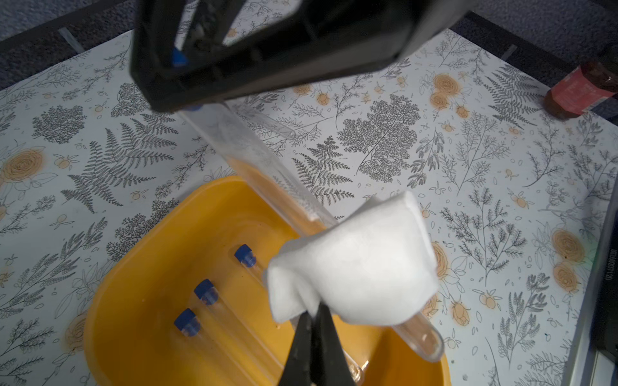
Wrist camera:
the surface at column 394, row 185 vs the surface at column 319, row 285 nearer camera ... The surface at column 319, row 285
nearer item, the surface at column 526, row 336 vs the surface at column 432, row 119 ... The surface at column 526, row 336
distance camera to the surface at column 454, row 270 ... 9.6 inches
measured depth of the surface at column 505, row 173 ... 11.9 inches
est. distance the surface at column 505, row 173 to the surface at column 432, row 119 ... 4.7 inches
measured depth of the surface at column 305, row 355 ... 2.6 inches
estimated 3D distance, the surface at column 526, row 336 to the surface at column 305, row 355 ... 11.4 inches
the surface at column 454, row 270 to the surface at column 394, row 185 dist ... 4.4 inches
